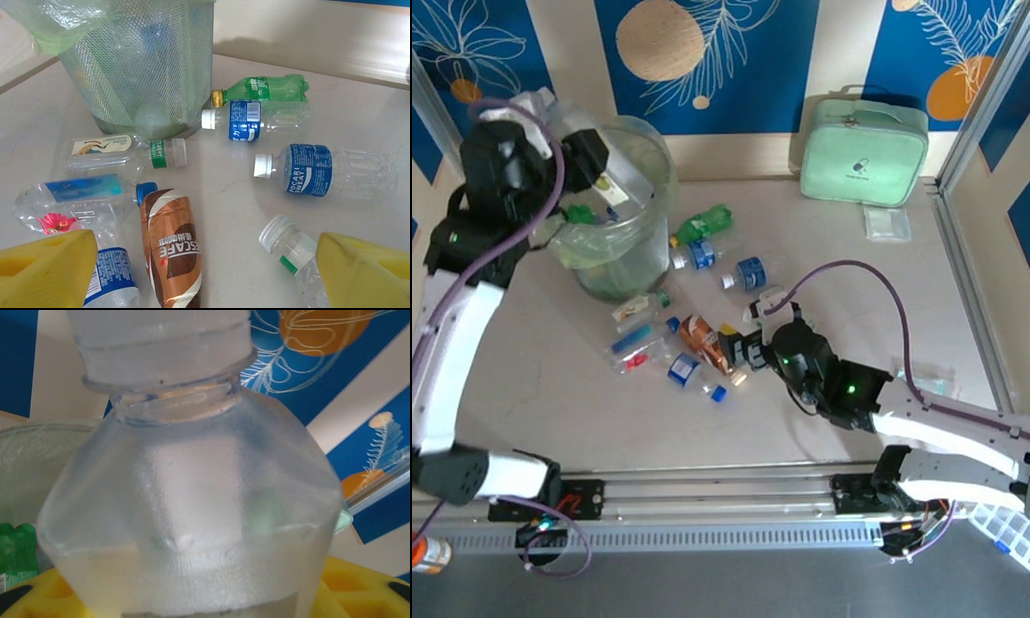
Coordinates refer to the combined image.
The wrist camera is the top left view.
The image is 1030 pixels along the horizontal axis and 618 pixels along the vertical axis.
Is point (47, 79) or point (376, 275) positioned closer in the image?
point (376, 275)

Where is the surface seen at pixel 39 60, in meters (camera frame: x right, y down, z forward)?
(-0.436, -0.247, 0.660)

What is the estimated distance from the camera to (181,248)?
0.785 ft

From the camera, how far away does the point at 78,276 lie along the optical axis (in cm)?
8.3

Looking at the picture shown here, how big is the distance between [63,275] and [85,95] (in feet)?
1.091

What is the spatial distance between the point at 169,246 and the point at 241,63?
46.8 cm

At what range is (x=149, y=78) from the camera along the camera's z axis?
0.312 meters

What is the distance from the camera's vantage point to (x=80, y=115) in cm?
48.2

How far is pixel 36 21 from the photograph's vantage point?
0.807 ft

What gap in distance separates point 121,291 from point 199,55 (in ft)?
0.941

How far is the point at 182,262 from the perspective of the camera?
232 mm

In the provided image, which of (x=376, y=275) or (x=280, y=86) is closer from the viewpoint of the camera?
(x=376, y=275)

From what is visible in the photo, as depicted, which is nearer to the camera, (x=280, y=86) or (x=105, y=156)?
(x=105, y=156)

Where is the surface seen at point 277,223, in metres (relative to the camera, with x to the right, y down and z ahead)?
(0.076, 0.072, 0.261)

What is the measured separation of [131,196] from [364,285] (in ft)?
0.874

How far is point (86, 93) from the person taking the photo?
348mm

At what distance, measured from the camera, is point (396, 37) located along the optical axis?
0.451m
